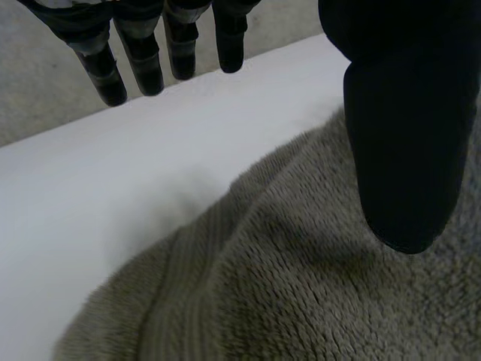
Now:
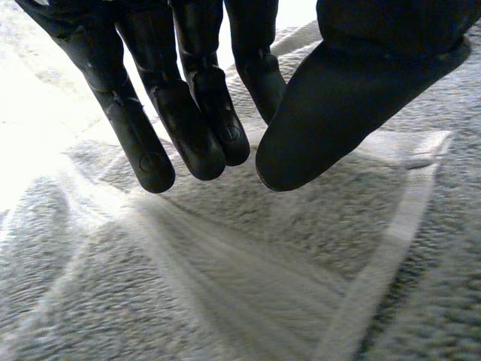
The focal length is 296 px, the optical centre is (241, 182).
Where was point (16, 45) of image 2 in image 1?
out of view
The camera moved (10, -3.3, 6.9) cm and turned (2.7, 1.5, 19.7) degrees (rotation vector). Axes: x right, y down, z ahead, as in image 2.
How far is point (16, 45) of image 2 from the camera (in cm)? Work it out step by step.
In image 1: out of view, so can't triangulate
Estimated depth ≈ 48.5 cm
